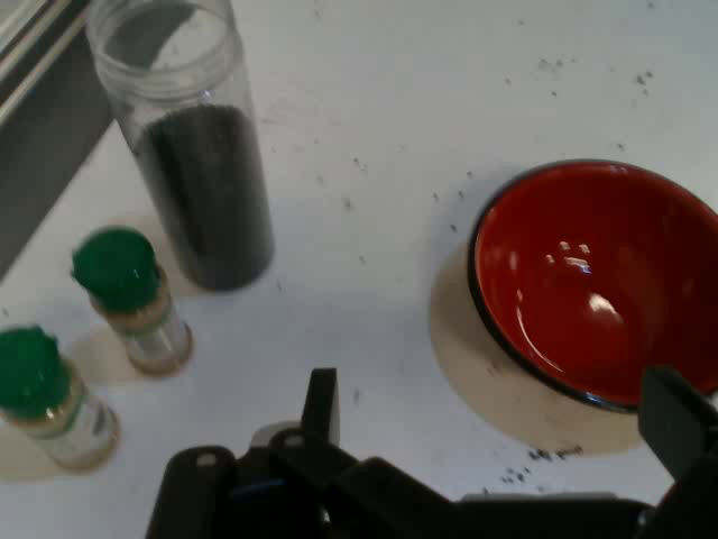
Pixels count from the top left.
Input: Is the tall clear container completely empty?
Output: No, the tall clear container holds a dark substance.
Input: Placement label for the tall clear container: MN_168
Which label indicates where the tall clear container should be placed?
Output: The tall clear container should be placed at MN_168.
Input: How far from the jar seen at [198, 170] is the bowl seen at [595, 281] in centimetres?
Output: The distance is about 25.4 centimeters.
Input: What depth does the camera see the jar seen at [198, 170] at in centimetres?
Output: The depth is 31.9 centimeters.
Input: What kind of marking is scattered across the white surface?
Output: Small dark specks
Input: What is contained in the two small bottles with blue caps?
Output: The caps are green, not blue.
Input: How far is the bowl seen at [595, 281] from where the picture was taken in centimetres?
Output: Somewhere near 42.7 centimeters.
